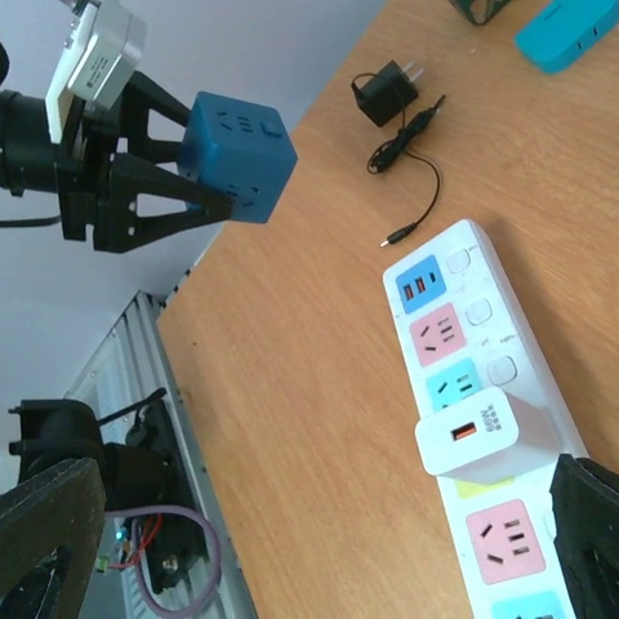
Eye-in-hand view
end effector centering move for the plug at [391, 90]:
right 2.3 inches, up 1.9 inches
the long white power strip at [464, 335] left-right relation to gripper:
right
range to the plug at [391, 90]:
18.3 inches
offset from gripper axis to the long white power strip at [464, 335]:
right 3.3 inches, down 3.2 inches
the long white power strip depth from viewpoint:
12.3 inches
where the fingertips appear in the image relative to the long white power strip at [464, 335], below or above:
below
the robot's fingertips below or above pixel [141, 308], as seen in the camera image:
below
